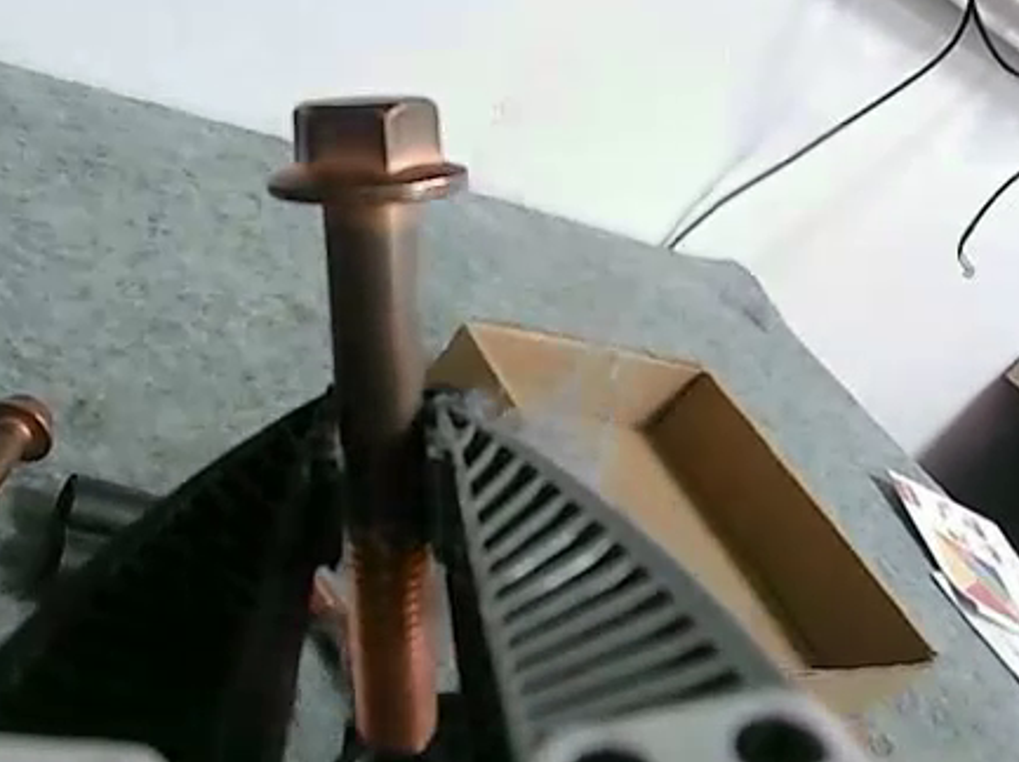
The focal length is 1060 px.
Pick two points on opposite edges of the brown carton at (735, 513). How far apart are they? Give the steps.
True size ≈ 19.4 cm
Endpoints: (510, 327), (920, 665)
Size in the image = √((920 − 510)² + (665 − 327)²) = 531 px
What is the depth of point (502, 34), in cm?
56.5
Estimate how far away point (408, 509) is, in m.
0.115
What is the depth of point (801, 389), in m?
0.656
